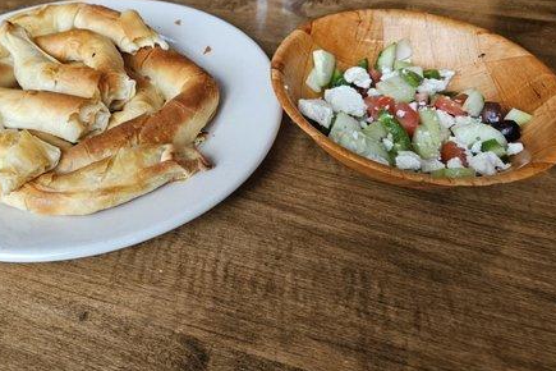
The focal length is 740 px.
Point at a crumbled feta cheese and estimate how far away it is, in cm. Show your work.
Pixel: (345, 100)
Endpoints: (325, 91), (364, 110)
Apparent span = √((364 − 325)² + (110 − 91)²) = 43 px
Real span ≈ 2.9 cm
Depth = focal length × real span ÷ apparent span = 740 × 2.9 ÷ 43 = 49.9 cm
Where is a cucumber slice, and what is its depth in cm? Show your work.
Pixel: (361, 145)
Endpoints: (330, 133), (389, 157)
Apparent span = √((389 − 330)² + (157 − 133)²) = 64 px
Real span ≈ 3.9 cm
Depth = focal length × real span ÷ apparent span = 740 × 3.9 ÷ 64 = 45.1 cm
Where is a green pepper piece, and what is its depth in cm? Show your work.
Pixel: (395, 131)
Endpoints: (382, 110), (407, 150)
Apparent span = √((407 − 382)² + (150 − 110)²) = 47 px
Real span ≈ 3.0 cm
Depth = focal length × real span ÷ apparent span = 740 × 3.0 ÷ 47 = 47.2 cm
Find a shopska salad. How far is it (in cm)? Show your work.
Pixel: (412, 117)
Endpoints: (307, 83), (522, 150)
Apparent span = √((522 − 307)² + (150 − 83)²) = 225 px
Real span ≈ 14.7 cm
Depth = focal length × real span ÷ apparent span = 740 × 14.7 ÷ 225 = 48.3 cm
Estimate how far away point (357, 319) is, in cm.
40.5
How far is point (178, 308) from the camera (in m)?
0.410
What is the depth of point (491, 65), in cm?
51.7
